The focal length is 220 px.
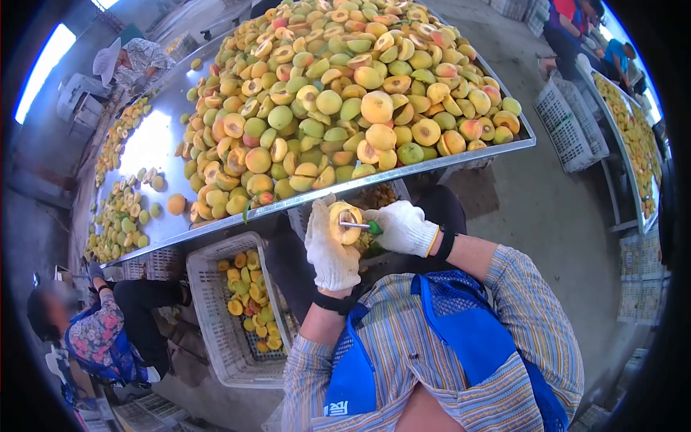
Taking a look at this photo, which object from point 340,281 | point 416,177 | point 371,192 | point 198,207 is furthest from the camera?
point 416,177

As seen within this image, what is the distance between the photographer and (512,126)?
434 millimetres

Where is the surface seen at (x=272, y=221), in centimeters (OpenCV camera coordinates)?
(-27.2, 3.1, 88.6)

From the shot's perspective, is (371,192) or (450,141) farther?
(371,192)

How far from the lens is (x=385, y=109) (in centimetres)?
42.6

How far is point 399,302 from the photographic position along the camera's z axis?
354 mm

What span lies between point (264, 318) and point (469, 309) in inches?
31.97

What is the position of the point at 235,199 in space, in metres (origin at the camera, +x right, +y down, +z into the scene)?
(-0.254, -0.035, 0.502)

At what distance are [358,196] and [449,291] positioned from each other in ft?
1.770

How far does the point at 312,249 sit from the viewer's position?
0.322 m

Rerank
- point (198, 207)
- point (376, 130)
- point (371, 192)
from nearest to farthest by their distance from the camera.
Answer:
1. point (376, 130)
2. point (198, 207)
3. point (371, 192)

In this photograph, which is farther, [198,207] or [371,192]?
[371,192]

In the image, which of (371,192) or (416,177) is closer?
(371,192)

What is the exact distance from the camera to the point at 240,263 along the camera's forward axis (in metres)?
0.797

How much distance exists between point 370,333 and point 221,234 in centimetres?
95.9

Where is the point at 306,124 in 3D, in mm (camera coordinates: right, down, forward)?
(-78, -213, 495)

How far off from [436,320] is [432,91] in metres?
0.478

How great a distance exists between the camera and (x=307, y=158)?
0.528 meters

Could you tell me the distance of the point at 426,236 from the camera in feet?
1.149

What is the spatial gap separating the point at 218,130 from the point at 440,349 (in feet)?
2.266

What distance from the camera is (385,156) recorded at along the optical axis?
45.3 centimetres

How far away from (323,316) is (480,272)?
271 mm

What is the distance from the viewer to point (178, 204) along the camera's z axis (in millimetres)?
551
